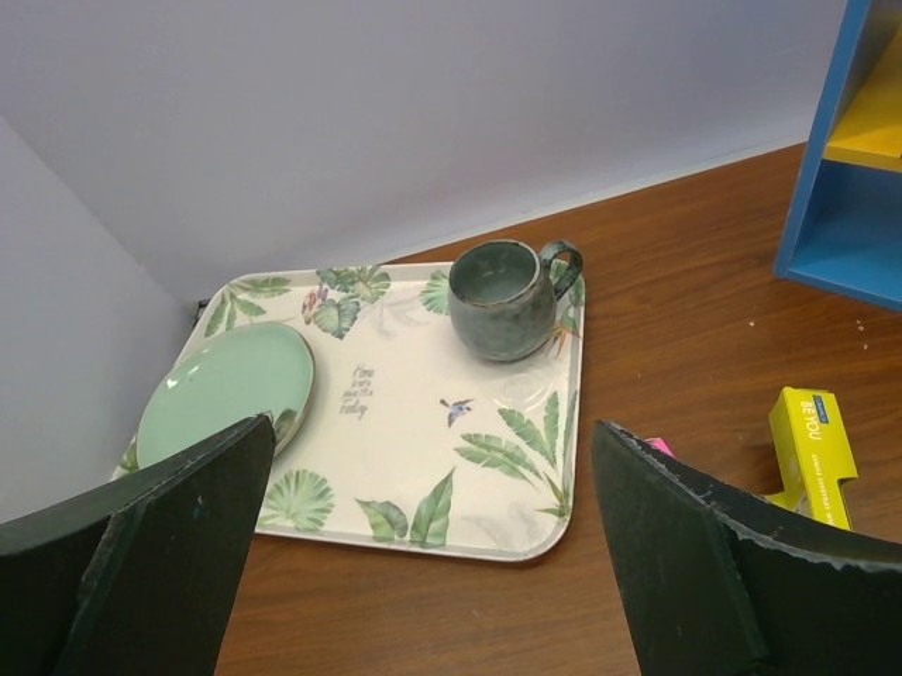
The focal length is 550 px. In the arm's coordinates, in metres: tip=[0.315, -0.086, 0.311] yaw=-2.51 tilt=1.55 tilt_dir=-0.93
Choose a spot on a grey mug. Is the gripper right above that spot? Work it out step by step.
Grey mug: at (512, 316)
Where the gripper would land: (557, 654)
Gap right in the picture ≈ 0.000 m
Gap up in the picture ≈ 0.234 m
Picture right, in the arm's axes = (cos(yaw), sin(yaw)) = (cos(-2.51), sin(-2.51)) = (-0.807, -0.590)
Picture up, in the arm's axes = (-sin(yaw), cos(yaw)) = (0.590, -0.807)
Move = gap right × picture right + gap up × picture up = 0.000 × (-0.807, -0.590) + 0.234 × (0.590, -0.807) = (0.138, -0.189) m
New position = tip + move = (0.315, -0.086) + (0.138, -0.189) = (0.453, -0.275) m
Length of the move = √(0.138² + (-0.189)²) = 0.234 m
Lined up (within 0.02 m)? 0.234 ≥ 0.02, so no
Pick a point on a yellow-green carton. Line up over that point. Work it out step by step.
Yellow-green carton: at (815, 461)
Where the gripper would land: (557, 654)
Gap right in the picture ≈ 0.176 m
Gap up in the picture ≈ 0.081 m
Picture right, in the arm's axes = (cos(yaw), sin(yaw)) = (cos(-2.51), sin(-2.51)) = (-0.807, -0.590)
Picture up, in the arm's axes = (-sin(yaw), cos(yaw)) = (0.590, -0.807)
Move = gap right × picture right + gap up × picture up = 0.176 × (-0.807, -0.590) + 0.081 × (0.590, -0.807) = (-0.094, -0.169) m
New position = tip + move = (0.315, -0.086) + (-0.094, -0.169) = (0.221, -0.255) m
Length of the move = √((-0.094)² + (-0.169)²) = 0.193 m
Lined up to begin with (within 0.02 m)? 0.193 ≥ 0.02, so no
